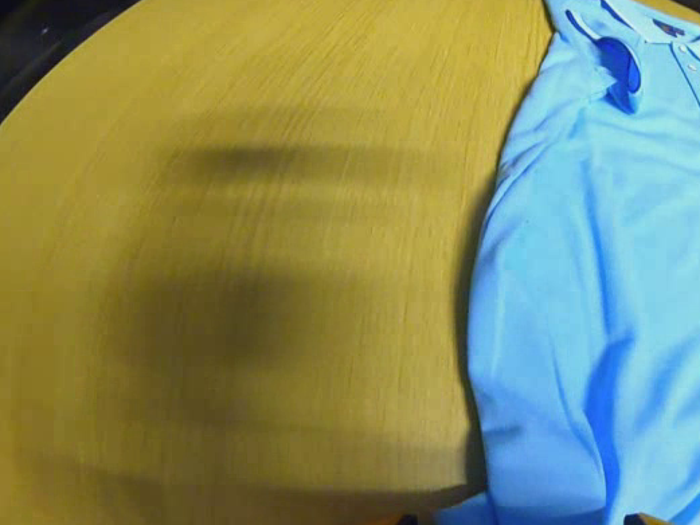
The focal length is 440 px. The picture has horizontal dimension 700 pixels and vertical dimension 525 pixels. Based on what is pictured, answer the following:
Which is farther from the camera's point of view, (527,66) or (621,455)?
(527,66)

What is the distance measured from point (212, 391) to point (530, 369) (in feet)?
0.403

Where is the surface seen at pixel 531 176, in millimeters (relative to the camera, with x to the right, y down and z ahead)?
(82, -49, 189)

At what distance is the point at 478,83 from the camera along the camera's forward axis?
23.2 cm

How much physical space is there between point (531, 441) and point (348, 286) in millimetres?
97

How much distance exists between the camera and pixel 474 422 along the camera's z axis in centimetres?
14.4

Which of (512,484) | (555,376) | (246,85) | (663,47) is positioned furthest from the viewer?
(663,47)

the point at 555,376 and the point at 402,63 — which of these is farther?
the point at 402,63

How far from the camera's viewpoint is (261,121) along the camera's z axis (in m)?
0.217

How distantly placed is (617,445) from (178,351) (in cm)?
18.0

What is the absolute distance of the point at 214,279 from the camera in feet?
0.575

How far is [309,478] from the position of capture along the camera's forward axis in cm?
13.8

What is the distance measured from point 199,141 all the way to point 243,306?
0.109m

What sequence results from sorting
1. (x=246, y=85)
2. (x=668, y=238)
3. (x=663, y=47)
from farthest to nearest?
(x=663, y=47) → (x=246, y=85) → (x=668, y=238)

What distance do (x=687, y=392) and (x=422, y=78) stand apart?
238 millimetres

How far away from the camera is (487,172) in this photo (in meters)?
0.197

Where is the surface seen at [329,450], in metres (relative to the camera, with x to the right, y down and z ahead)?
(-0.012, 0.074, 0.143)

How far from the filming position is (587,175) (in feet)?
0.636

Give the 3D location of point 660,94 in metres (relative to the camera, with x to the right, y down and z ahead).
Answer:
(0.209, -0.159, 0.240)

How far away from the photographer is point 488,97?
0.225 meters

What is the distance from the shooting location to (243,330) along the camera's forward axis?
165mm

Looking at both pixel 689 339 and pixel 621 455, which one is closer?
pixel 621 455

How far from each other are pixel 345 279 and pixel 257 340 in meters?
0.044
